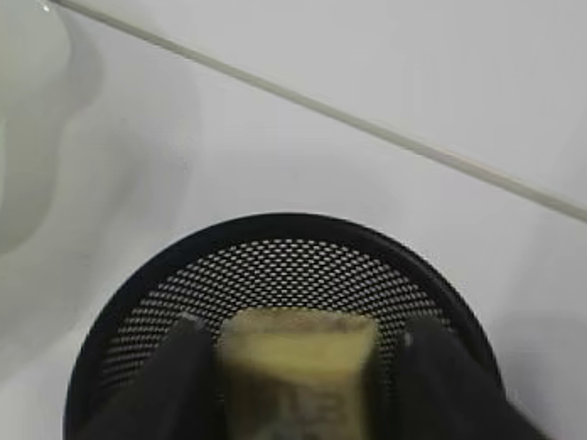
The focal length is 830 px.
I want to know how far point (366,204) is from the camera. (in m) Approximately 0.310 m.
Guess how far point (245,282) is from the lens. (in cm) Its depth is about 18.7 cm.
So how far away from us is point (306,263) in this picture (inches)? Depth: 7.4 in.
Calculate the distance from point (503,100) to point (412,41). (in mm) It's about 49 mm.
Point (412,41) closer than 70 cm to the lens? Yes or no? Yes
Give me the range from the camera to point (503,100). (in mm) I'd estimate 336 mm.
